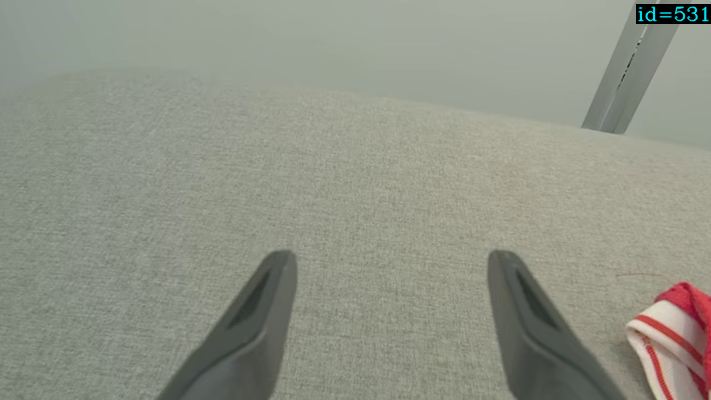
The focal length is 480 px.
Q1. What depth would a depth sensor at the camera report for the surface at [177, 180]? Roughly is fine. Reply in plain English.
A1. The surface at [177, 180] sits about 29 centimeters away.

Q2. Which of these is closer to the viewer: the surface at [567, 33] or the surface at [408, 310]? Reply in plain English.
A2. The surface at [408, 310] is the nearer one.

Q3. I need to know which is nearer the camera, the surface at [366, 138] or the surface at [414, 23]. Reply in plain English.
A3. That's the surface at [366, 138].

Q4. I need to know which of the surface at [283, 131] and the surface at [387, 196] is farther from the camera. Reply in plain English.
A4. The farther one is the surface at [283, 131].

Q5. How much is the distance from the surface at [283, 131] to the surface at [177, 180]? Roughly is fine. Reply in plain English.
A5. Just about 9 centimeters.

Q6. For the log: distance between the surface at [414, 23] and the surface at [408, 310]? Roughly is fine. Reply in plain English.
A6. About 58 centimeters.

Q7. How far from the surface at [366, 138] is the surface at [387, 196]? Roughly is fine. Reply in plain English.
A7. I'd say 8 centimeters.

